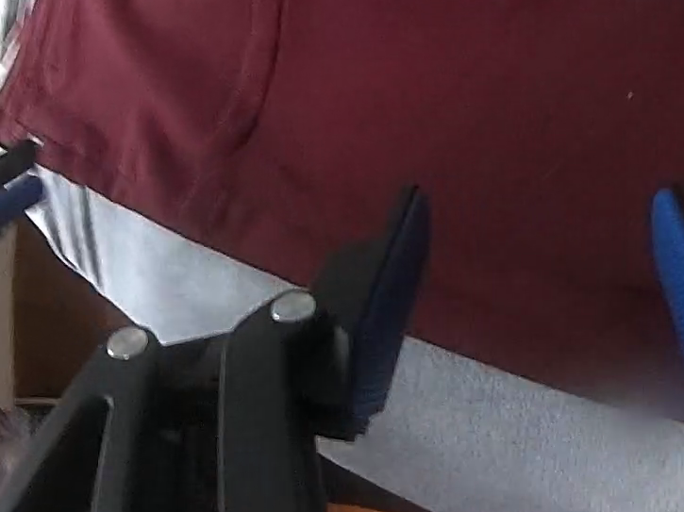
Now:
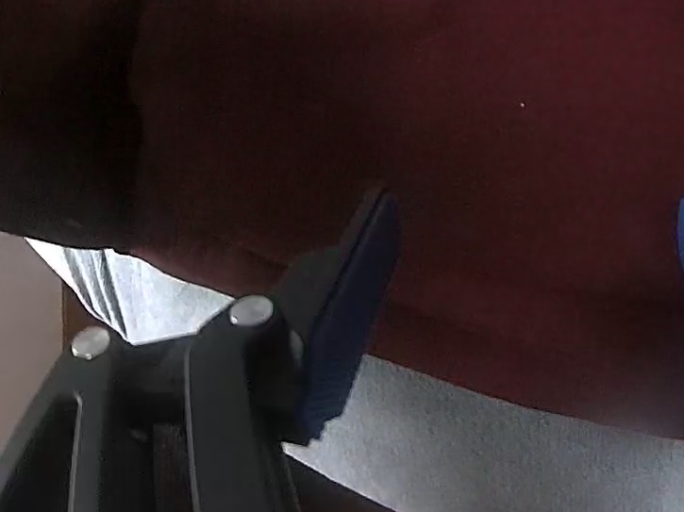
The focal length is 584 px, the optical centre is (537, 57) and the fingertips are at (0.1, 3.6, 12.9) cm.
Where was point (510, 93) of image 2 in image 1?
[606, 84]
